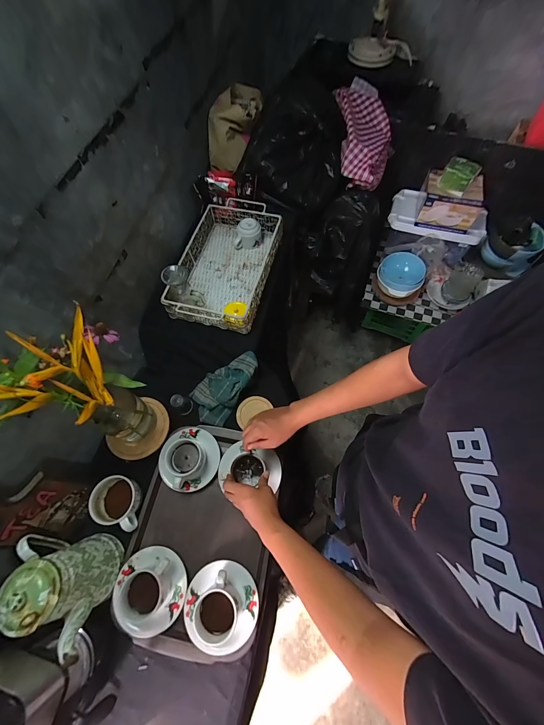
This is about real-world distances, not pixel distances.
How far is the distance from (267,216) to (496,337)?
0.803m

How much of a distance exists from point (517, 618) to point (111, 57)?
36.34 inches

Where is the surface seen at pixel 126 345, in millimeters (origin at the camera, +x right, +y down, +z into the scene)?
(-399, -47, 777)

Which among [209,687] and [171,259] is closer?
[209,687]

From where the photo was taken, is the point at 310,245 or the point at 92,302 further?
the point at 310,245

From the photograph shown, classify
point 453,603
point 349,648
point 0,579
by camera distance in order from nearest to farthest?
point 453,603
point 349,648
point 0,579

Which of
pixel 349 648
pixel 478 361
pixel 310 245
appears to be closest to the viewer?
pixel 478 361

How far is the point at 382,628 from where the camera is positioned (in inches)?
12.02

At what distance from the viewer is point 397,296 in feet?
3.841

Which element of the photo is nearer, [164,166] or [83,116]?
[83,116]

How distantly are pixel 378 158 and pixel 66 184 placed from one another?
904 millimetres

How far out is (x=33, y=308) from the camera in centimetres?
50.1

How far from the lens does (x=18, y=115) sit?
16.32 inches

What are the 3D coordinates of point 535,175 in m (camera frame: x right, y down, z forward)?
(0.863, -0.614, 0.931)

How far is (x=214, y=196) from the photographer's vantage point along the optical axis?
0.904 meters

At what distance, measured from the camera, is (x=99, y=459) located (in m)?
0.720

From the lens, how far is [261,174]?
879mm

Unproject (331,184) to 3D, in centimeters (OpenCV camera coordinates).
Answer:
(19.8, -59.4, 94.9)

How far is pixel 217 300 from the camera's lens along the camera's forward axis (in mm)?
858

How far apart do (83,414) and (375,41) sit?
1333 mm

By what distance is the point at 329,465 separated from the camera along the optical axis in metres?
1.313

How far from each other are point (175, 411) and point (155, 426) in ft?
0.202

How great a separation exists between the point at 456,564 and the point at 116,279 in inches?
31.08
